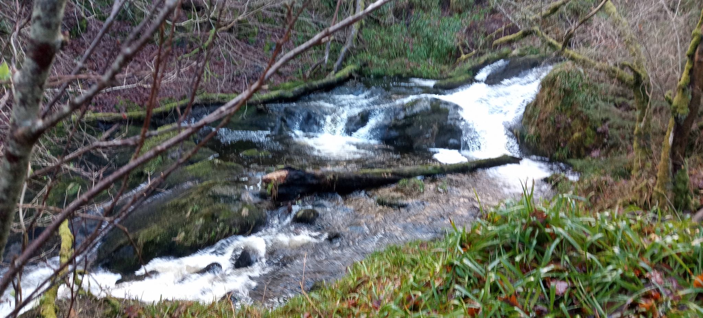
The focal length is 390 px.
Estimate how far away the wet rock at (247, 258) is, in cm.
526.6
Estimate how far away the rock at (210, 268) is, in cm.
508.6
